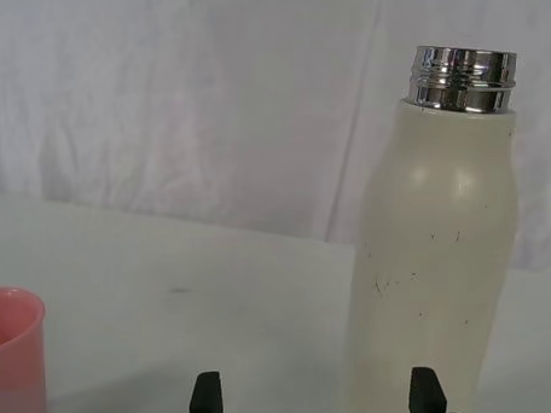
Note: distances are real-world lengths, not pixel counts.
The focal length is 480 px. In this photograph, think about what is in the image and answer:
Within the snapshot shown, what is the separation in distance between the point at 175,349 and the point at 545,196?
1.482 feet

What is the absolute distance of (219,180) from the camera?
65.1 centimetres

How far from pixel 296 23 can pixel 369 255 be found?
16.56 inches

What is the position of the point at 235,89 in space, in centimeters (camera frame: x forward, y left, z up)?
(60.6, 5.0, 14.5)

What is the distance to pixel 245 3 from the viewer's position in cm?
57.2

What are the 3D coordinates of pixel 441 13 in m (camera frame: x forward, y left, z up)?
(0.519, -0.181, 0.210)

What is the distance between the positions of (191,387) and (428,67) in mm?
254

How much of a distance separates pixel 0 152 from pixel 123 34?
280 mm

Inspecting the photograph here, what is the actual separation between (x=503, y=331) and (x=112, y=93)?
1.810 feet

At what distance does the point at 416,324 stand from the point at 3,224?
54.2cm

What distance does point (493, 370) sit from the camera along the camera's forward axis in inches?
13.83

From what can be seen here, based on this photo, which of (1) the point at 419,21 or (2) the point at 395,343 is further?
(1) the point at 419,21

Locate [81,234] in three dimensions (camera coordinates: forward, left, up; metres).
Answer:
(0.559, 0.224, -0.033)

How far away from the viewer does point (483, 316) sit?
201 millimetres

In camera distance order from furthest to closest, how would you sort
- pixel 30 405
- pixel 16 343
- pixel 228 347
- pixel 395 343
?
pixel 228 347 → pixel 30 405 → pixel 16 343 → pixel 395 343

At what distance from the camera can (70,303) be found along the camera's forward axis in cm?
42.0

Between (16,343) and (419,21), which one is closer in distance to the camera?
(16,343)

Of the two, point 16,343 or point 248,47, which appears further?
point 248,47

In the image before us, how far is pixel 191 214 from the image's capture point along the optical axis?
2.226 ft

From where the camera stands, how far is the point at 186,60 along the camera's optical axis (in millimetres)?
612

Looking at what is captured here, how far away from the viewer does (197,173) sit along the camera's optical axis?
0.656 m

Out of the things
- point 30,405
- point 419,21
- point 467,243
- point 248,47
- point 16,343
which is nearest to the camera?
point 467,243

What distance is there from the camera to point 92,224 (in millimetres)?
588
